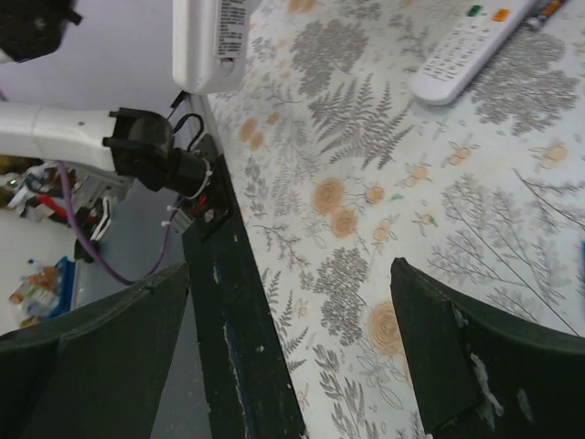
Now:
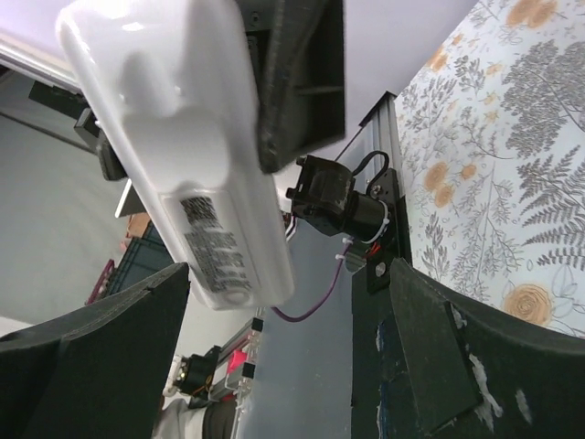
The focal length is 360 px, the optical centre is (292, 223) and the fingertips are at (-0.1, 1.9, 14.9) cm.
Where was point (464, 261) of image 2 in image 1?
[279, 181]
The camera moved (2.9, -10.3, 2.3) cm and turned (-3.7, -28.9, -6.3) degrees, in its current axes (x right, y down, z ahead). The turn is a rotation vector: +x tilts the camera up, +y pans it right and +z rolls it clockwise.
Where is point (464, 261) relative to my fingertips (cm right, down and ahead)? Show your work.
In image 1: (279, 181)
Lens distortion: small
With the camera's turn undone = (279, 181) rotated by (3.7, 28.9, 6.3) degrees = (482, 160)
Shift in y = 160 − 261 = -101 px
Pixels from centre = 160 − 223 = -63 px
Depth = (focal length × move down − pixels from centre × move ahead) / shift = (360 × (-10.3) − (-63) × 2.3) / (-101) = (-3708 − (-144.9)) / (-101) = -3563.1 / (-101) = 35.3 cm
Right of the camera = (x − centre x) × depth / focal length = (464 − 292) × 35.3 / 360 = 16.9 cm
Down from the camera = (y − centre y) × depth / focal length = (261 − 223) × 35.3 / 360 = 3.7 cm
From the fingertips = (right, down, depth) − fingertips = (16.9, 3.7, 35.3) − (-0.1, 1.9, 14.9) = (17.0, 1.8, 20.4) cm
Would the fingertips close on that exact spot? no
